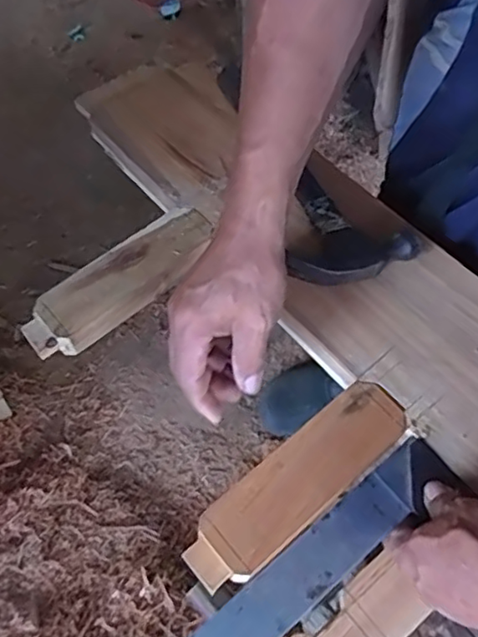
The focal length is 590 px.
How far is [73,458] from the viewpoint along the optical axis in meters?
0.91

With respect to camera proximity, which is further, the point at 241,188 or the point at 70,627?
the point at 70,627

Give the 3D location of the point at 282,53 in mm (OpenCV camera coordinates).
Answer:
(26, -160, 356)

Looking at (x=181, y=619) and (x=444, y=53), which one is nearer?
(x=444, y=53)

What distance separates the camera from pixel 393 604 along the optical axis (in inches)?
17.33

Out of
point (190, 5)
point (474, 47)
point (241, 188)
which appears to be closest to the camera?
point (241, 188)

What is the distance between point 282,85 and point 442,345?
0.809ft

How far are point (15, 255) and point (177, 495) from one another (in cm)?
64.1

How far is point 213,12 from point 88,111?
1273mm

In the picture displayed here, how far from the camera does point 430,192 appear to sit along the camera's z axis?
0.53 meters

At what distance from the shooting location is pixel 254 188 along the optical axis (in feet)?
1.24

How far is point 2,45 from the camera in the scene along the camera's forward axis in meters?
1.72

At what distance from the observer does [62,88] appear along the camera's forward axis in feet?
5.11

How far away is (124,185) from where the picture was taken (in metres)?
1.26

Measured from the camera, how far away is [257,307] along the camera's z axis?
386 millimetres

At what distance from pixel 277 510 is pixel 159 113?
407 mm

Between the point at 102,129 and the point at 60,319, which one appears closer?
the point at 60,319

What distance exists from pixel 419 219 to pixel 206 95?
0.27m

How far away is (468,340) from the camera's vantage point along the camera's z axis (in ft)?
1.61

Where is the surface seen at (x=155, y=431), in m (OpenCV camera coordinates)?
(-0.138, 0.185, 0.970)

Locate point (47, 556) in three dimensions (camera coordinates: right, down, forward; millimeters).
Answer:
(-263, 326, 803)

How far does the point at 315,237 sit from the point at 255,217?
0.14m

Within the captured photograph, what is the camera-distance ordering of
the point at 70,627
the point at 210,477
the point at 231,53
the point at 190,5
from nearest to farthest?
the point at 70,627 < the point at 210,477 < the point at 231,53 < the point at 190,5
